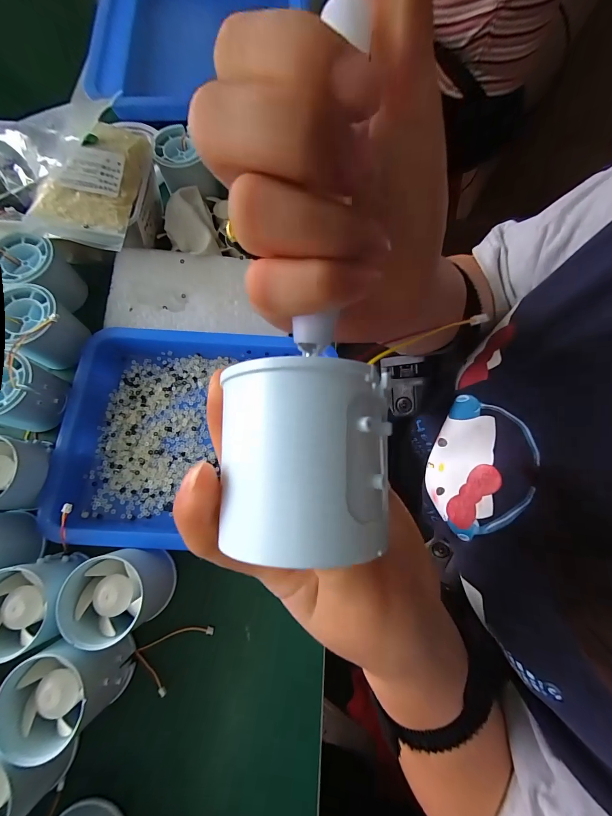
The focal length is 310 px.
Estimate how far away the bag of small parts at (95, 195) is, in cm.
26.0
